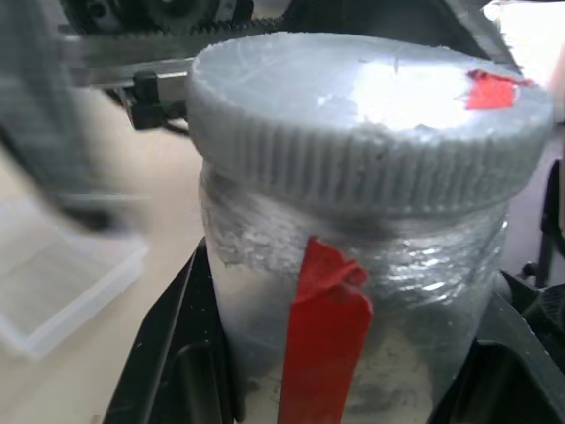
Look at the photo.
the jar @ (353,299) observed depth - 5 cm
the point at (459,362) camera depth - 6 cm
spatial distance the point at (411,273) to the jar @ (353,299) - 1 cm
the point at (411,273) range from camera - 5 cm
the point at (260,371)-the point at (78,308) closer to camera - the point at (260,371)
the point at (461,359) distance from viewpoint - 6 cm
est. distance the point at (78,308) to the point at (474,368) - 26 cm
